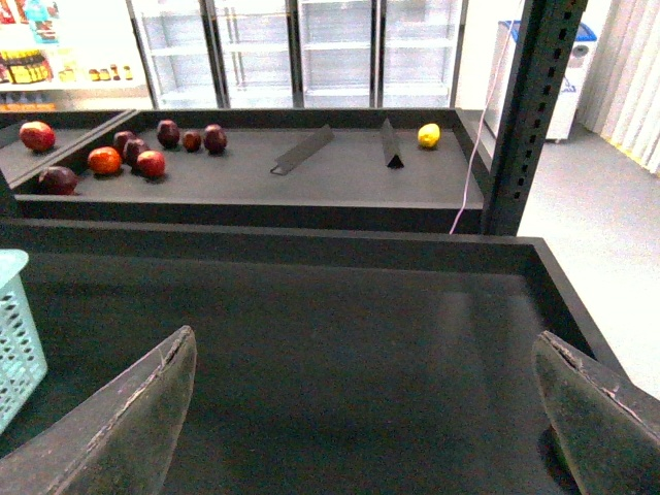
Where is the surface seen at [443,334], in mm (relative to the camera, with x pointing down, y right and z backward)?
(128, 177, -638)

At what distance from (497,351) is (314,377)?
0.275 metres

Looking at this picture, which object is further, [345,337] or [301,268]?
[301,268]

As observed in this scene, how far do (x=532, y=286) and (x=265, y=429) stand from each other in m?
0.502

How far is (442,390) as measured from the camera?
1.812 feet

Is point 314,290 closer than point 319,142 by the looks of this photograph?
Yes

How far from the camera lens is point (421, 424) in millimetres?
510

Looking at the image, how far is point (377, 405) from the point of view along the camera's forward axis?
1.751 feet

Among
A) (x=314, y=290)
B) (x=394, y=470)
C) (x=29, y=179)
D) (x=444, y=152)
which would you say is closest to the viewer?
(x=394, y=470)

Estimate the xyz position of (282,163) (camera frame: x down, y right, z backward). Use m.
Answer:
(-0.253, -0.137, -1.170)

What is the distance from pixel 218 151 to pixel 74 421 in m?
1.319

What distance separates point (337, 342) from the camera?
0.627m

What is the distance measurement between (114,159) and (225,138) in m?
0.330

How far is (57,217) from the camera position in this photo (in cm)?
94.7

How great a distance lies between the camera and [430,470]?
462mm

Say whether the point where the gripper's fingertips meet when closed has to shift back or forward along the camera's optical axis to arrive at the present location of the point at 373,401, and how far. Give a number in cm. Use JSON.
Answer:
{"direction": "forward", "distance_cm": 43.9}

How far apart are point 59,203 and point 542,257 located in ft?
3.337

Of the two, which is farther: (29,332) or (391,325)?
(391,325)

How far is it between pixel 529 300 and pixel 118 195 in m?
0.998

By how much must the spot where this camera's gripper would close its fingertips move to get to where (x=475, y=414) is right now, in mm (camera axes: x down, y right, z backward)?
(184, 178, -421)

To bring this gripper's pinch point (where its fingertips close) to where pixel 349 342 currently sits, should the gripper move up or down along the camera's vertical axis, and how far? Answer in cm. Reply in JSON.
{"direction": "down", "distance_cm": 11.6}

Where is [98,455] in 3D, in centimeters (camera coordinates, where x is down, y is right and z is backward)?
(3.2, -3.6, -6.4)

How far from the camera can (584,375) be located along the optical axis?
0.267 feet

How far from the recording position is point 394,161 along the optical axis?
1180 millimetres

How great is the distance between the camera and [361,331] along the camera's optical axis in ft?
2.119

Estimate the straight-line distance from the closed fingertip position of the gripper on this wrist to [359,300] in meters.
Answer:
0.611

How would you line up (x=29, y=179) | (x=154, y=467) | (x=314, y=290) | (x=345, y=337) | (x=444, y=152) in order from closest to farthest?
(x=154, y=467) < (x=345, y=337) < (x=314, y=290) < (x=29, y=179) < (x=444, y=152)
